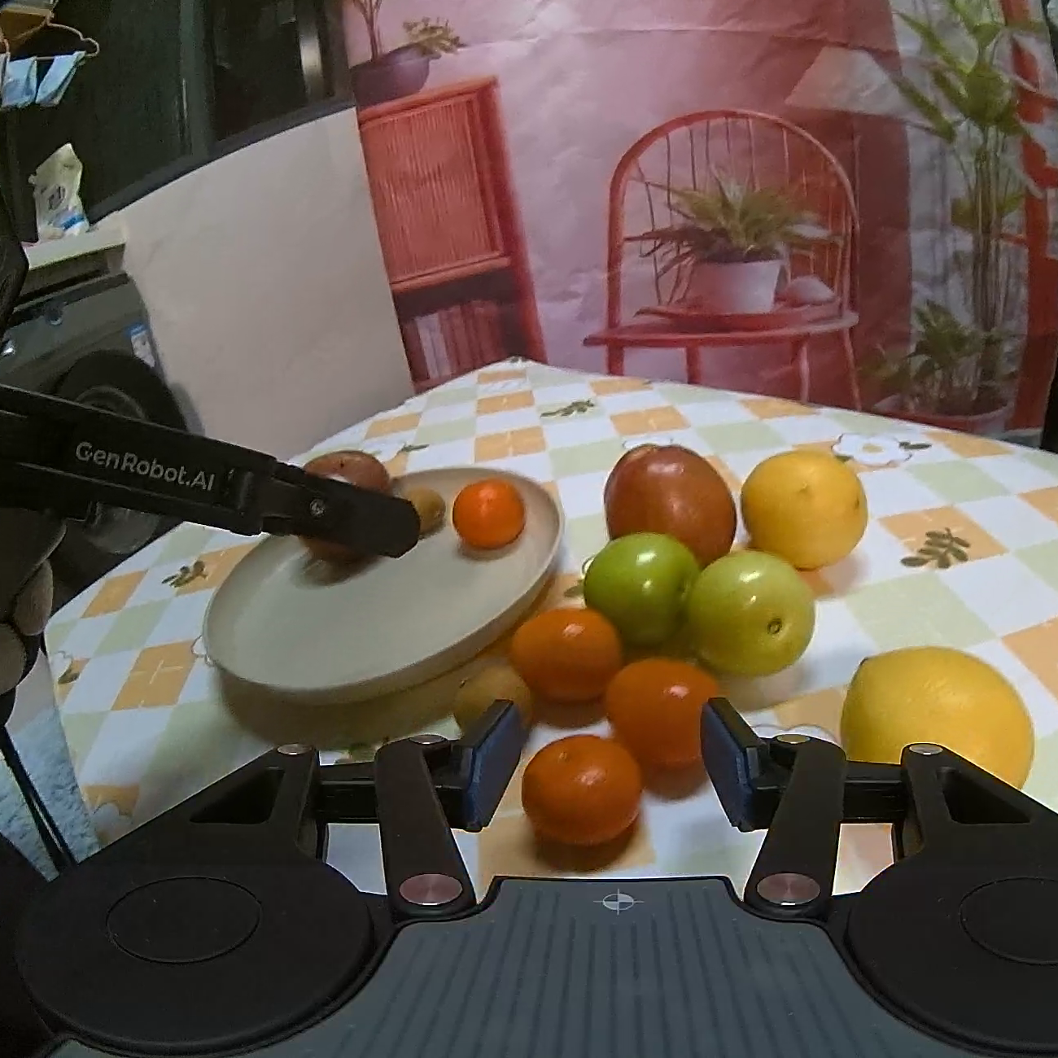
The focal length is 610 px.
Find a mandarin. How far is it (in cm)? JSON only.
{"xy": [582, 788], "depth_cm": 16.1}
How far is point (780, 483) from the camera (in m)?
0.262
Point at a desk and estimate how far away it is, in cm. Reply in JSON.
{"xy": [1047, 522], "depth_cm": 29.2}
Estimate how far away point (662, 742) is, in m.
0.185
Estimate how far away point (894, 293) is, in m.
0.890
